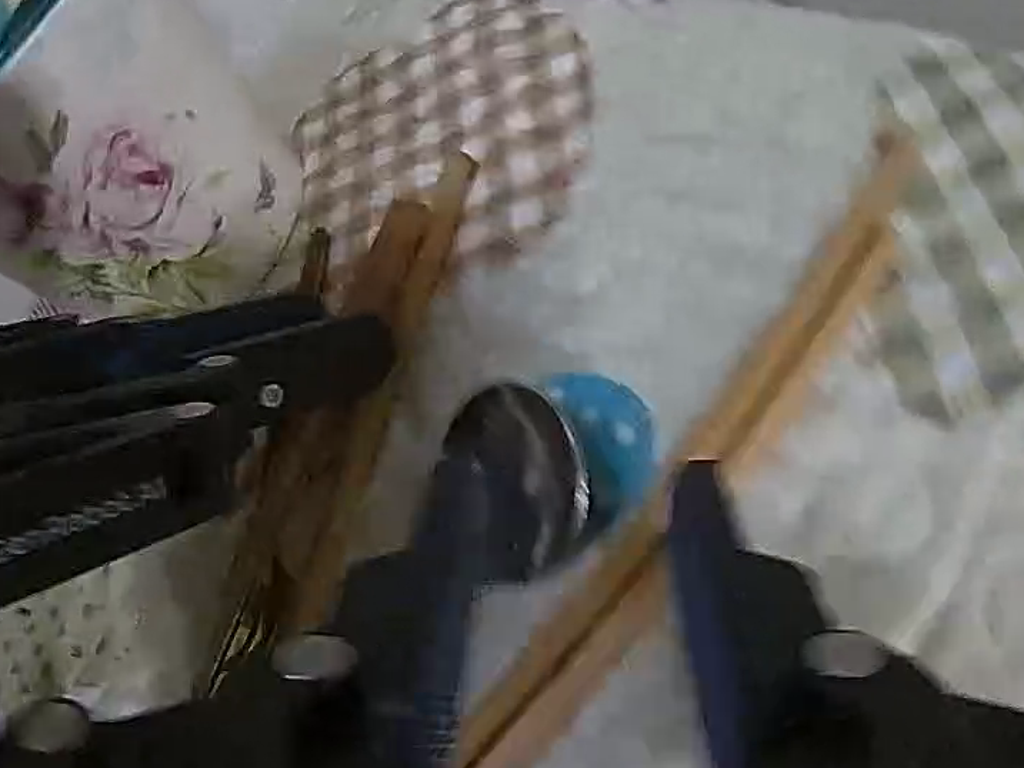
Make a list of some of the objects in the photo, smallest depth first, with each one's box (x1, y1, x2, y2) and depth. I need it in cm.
- metal spoon: [441, 381, 594, 584], 16.8 cm
- wooden chopstick: [290, 150, 478, 631], 19.2 cm

